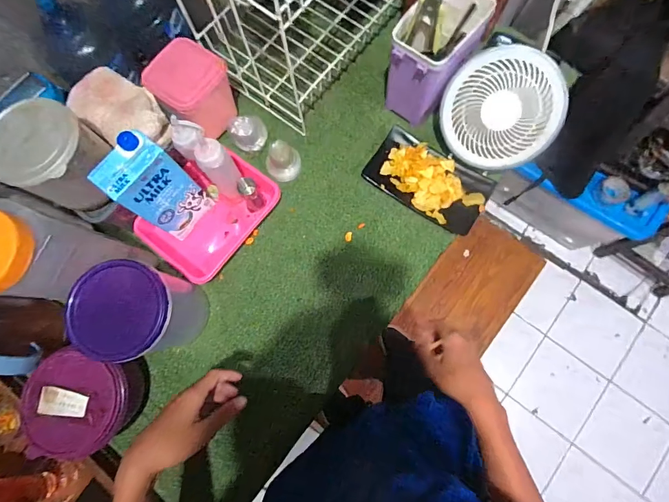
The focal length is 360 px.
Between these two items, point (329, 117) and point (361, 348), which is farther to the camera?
point (329, 117)

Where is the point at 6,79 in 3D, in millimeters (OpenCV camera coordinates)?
(-1173, -613, 1300)

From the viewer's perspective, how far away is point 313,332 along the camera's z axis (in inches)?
24.56

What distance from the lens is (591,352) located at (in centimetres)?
157.5

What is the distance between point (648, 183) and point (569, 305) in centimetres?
61.0

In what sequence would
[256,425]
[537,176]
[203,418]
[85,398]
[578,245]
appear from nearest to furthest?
[203,418] → [85,398] → [256,425] → [537,176] → [578,245]

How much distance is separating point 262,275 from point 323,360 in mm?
182

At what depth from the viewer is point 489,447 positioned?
15.33 inches

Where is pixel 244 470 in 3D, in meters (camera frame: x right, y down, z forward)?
(-0.144, 0.350, 0.579)

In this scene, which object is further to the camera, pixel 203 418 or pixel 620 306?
pixel 620 306

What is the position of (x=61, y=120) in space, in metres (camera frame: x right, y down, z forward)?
(-0.379, -0.181, 0.504)

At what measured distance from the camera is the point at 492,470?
0.381 m

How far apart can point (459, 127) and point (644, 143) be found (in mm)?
910

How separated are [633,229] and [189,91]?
1502mm

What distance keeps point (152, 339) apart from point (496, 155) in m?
0.600

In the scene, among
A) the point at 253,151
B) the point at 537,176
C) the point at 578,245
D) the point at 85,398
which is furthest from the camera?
the point at 578,245

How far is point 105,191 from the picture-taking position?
0.482 metres

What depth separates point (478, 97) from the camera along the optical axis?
1.973 ft

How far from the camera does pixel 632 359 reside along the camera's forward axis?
1547 mm

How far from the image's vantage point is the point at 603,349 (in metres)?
1.568

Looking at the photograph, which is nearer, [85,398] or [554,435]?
[85,398]

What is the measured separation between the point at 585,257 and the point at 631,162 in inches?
23.15

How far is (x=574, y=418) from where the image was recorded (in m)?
1.509
